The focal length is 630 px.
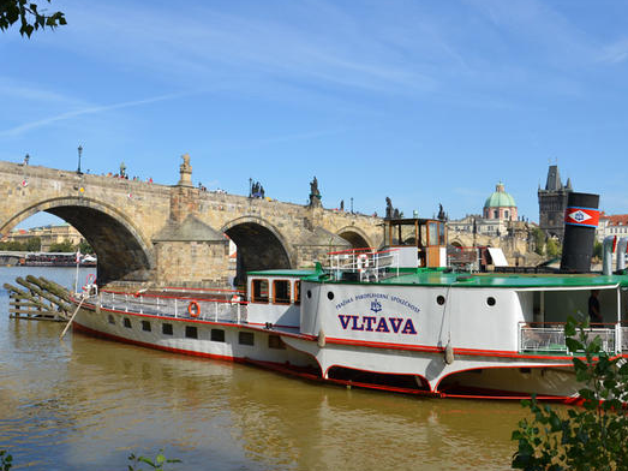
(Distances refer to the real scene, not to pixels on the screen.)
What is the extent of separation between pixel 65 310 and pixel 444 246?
19.8 m

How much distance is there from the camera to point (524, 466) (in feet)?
13.4

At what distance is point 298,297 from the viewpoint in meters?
18.3

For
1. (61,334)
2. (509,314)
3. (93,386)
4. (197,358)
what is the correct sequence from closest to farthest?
(509,314) < (93,386) < (197,358) < (61,334)

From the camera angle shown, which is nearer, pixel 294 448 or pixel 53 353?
pixel 294 448

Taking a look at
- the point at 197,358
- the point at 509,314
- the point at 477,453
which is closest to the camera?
the point at 477,453

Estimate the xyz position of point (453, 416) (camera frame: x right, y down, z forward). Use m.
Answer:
(3.03, 3.93, 13.63)

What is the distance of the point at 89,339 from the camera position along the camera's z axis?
85.2 ft

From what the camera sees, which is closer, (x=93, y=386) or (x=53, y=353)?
(x=93, y=386)

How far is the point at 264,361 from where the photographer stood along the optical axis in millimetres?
19185

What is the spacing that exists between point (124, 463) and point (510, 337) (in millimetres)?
8192

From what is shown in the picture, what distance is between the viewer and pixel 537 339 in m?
13.6

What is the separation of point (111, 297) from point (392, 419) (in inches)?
627

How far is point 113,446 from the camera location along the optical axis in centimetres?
1193

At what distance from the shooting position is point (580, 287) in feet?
44.7

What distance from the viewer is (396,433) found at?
12701 millimetres

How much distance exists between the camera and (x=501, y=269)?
775 inches

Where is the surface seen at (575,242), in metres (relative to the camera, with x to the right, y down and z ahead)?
(7.42, 0.19, 17.61)

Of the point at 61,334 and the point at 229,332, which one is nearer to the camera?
the point at 229,332

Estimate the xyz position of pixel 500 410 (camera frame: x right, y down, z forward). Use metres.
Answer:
(4.16, 3.91, 14.00)

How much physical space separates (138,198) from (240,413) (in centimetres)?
2648

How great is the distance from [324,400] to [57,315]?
66.5 ft

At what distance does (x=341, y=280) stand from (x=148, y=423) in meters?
5.61
